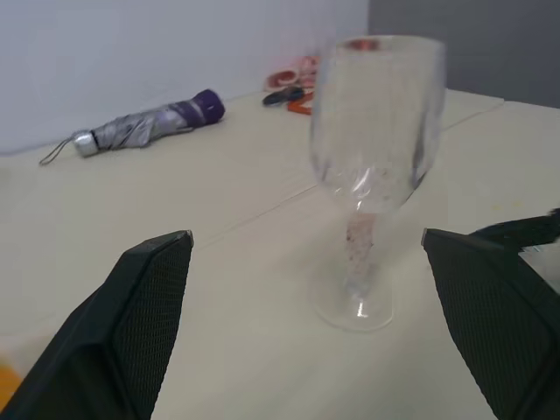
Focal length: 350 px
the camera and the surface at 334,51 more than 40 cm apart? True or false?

False

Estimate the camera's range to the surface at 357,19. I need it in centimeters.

That's 90.5 cm.

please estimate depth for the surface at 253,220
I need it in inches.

Roughly 14.0 in from the viewpoint.

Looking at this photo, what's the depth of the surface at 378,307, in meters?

Looks like 0.253 m.

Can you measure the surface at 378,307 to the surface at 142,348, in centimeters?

approx 21.5 cm

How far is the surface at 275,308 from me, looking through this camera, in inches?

Looks like 10.1 in.

